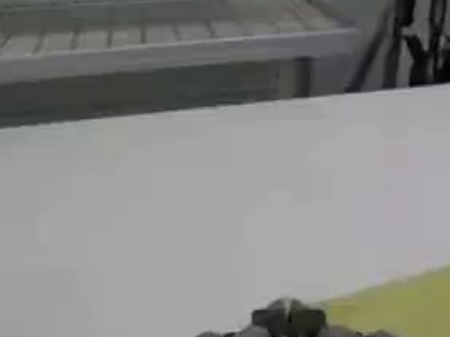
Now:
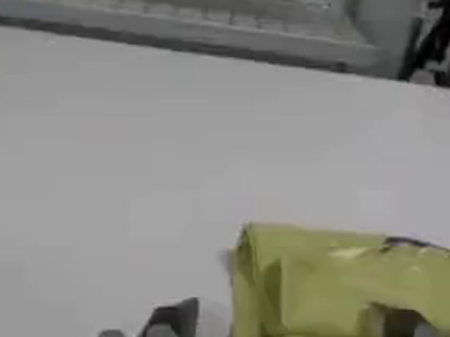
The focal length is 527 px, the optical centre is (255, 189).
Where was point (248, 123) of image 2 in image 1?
[289, 230]
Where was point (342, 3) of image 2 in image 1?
out of view
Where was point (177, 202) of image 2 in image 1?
out of view
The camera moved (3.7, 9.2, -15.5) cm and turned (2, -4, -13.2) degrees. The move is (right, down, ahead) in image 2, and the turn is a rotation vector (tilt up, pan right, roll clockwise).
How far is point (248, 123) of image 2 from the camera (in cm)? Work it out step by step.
In image 1: (289, 230)
Lens distortion: small
Without the rotation = (289, 230) rotated by (-2, 4, 13.2) degrees = (314, 260)
Shift in y = 260 - 123 = 137 px
Pixels from centre = 260 - 189 = 71 px
Depth = (focal length · move down - pixels from centre · move ahead) / shift = (527 · 9.2 - 71 · (-15.5)) / 137 = (4848.4 - (-1100.5)) / 137 = 5948.9 / 137 = 43.4 cm
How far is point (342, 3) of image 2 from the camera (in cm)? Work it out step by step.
In image 1: out of view, so can't triangulate
Depth ≈ 132.6 cm
